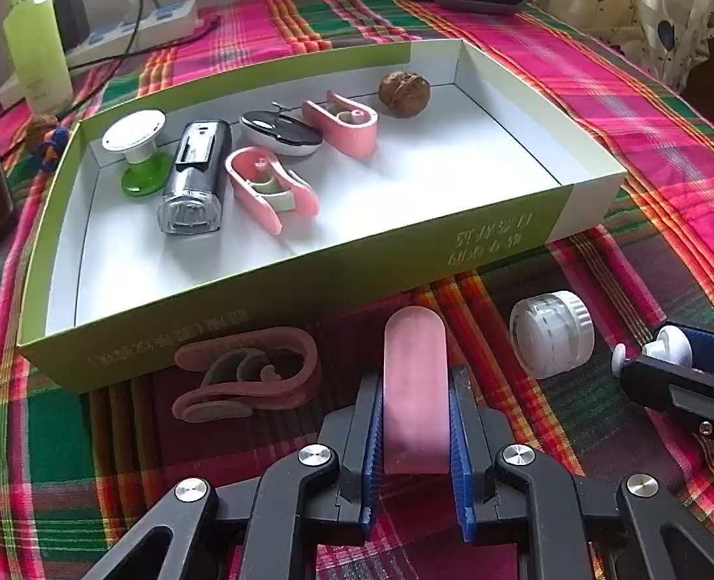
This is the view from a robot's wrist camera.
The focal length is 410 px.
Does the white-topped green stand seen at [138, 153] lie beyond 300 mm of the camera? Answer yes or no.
No

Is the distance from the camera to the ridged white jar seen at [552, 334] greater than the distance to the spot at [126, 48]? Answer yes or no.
No

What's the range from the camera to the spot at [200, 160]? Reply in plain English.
Seen from the camera, the spot at [200, 160] lies at a depth of 16.2 cm.

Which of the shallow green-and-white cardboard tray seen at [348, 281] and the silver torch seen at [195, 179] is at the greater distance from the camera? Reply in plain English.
Of the pair the shallow green-and-white cardboard tray seen at [348, 281] and the silver torch seen at [195, 179], the one farther out is the silver torch.

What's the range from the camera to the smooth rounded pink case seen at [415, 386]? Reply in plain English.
The range from the camera to the smooth rounded pink case seen at [415, 386] is 10.4 cm.

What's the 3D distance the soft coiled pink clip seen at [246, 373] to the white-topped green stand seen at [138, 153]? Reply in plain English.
The Euclidean distance from the soft coiled pink clip seen at [246, 373] to the white-topped green stand seen at [138, 153] measures 12.5 cm.

